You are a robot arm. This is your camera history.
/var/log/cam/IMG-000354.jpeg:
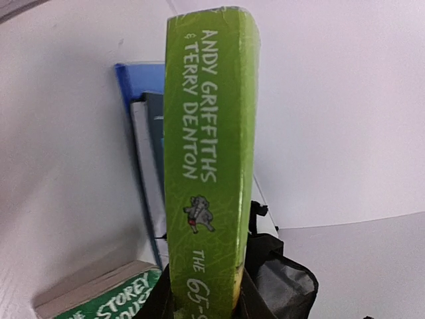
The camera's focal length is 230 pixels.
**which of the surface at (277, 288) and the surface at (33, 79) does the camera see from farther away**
The surface at (277, 288) is further away.

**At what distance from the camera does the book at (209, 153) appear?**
It's 5.6 cm away.

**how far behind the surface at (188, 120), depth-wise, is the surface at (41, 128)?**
9.8 cm more distance.

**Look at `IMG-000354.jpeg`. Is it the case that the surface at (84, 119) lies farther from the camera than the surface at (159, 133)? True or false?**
False

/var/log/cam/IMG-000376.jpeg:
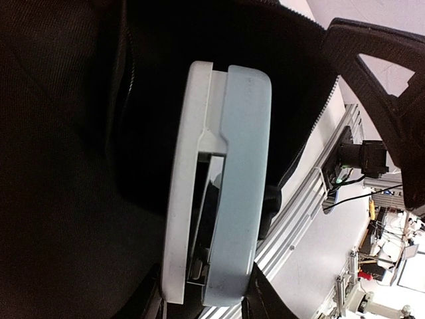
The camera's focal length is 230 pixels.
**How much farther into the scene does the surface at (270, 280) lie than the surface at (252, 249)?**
31.7 cm behind.

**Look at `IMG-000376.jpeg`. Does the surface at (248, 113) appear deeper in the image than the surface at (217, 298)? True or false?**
True

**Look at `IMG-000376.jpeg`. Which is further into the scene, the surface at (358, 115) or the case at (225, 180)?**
The surface at (358, 115) is the more distant one.

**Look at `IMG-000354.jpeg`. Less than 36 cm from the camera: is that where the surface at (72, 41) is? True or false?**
True

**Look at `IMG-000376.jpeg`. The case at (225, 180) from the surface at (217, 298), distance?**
4.2 cm

